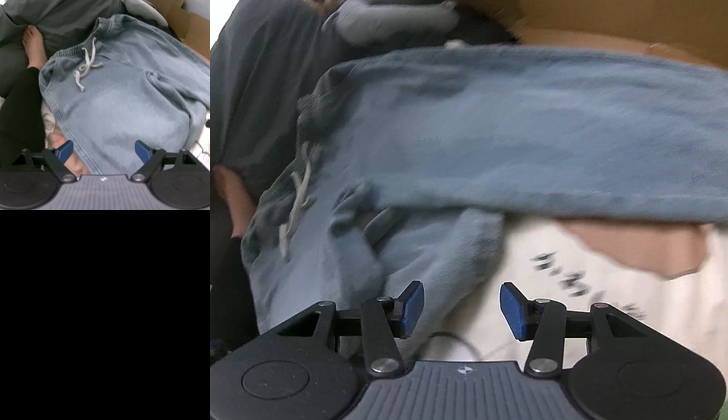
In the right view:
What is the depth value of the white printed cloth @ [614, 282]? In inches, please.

Maybe 7.0 inches.

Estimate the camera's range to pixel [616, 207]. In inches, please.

8.0 inches from the camera.

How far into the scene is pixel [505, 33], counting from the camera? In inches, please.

About 18.9 inches.

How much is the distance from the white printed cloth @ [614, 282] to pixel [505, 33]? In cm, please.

Just about 52.6 centimetres.

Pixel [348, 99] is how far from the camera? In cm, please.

It's roughly 46.2 centimetres from the lens.

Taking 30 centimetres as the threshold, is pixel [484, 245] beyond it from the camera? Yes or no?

no

